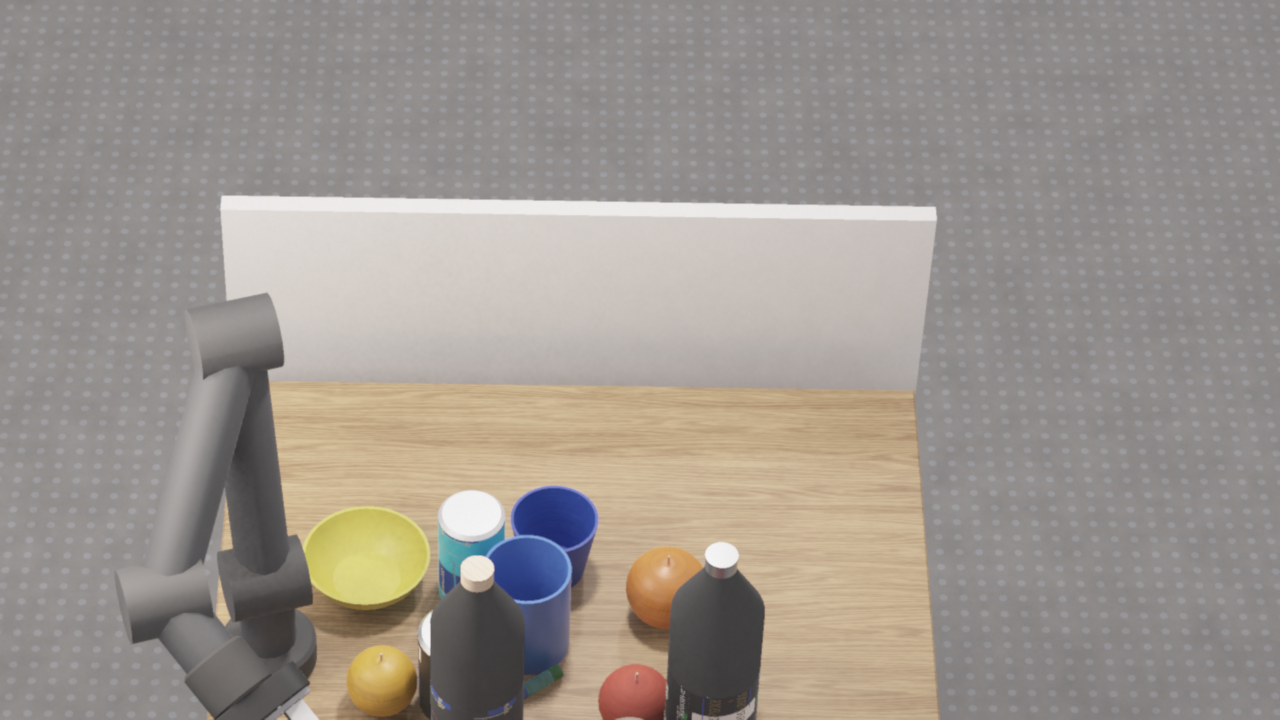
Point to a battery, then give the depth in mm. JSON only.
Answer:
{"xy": [542, 680], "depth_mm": 3811}

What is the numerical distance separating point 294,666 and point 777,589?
571 mm

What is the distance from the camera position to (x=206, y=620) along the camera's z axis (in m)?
3.573

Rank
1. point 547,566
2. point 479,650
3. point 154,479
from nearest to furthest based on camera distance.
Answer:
1. point 479,650
2. point 547,566
3. point 154,479

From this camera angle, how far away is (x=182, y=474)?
3.570 m

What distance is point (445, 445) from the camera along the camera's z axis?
13.243 ft

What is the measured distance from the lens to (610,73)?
5.778 meters

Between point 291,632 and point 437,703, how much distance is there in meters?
0.228

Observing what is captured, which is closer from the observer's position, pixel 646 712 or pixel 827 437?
pixel 646 712

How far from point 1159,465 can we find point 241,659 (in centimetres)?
202.7

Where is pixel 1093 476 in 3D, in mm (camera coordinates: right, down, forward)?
(616, 158, 5259)

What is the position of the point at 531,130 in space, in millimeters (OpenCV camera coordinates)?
(-159, -337, 5689)

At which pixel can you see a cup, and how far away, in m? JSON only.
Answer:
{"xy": [559, 522], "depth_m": 3.924}

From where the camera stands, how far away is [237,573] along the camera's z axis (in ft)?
12.158

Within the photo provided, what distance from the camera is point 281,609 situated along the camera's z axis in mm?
3733

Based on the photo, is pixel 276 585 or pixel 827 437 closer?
pixel 276 585

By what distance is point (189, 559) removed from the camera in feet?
11.722

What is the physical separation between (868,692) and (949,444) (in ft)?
4.885

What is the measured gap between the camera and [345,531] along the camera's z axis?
12.876ft
